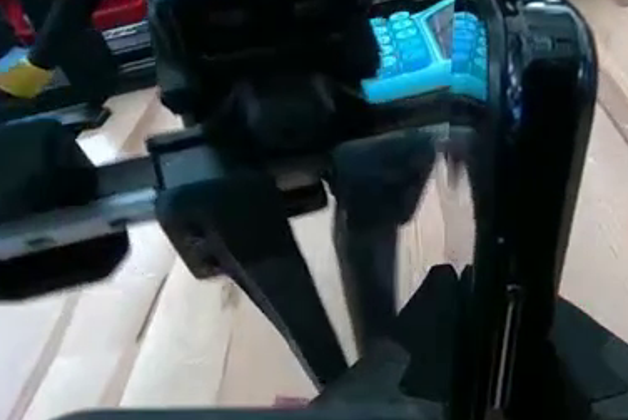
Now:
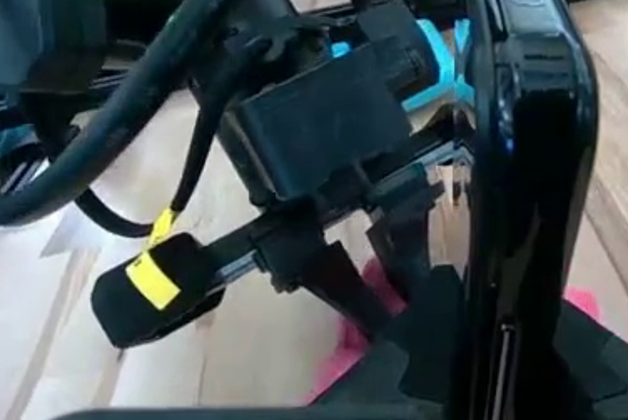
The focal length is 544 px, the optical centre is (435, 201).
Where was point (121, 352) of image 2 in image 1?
[140, 331]
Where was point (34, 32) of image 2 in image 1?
moved
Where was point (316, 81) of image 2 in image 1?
moved
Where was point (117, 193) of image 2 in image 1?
hidden
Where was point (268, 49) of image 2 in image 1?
moved
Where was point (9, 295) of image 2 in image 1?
hidden
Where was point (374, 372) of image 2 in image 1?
on the gripper
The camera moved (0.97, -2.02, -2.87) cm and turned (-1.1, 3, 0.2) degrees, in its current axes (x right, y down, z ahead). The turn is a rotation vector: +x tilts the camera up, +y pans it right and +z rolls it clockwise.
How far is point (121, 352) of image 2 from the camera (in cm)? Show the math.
In image 1: (140, 331)
Lens distortion: small
Corrected for the turn = (140, 331) rotated by (1.1, -3, -0.2) degrees = (104, 325)
Disparity in y = 325 − 352 = -27 px
Pixels from centre = 325 − 201 = 124 px
Depth = (focal length × move down − pixels from centre × move ahead) / disparity = (544 × (-2.02) − 124 × (-2.87)) / (-27) = (-1098.88 − (-355.88)) / (-27) = -743 / (-27) = 27.5 cm
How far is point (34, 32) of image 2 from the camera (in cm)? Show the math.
In image 1: it moved, so can't triangulate
Estimated depth ≈ 14.5 cm
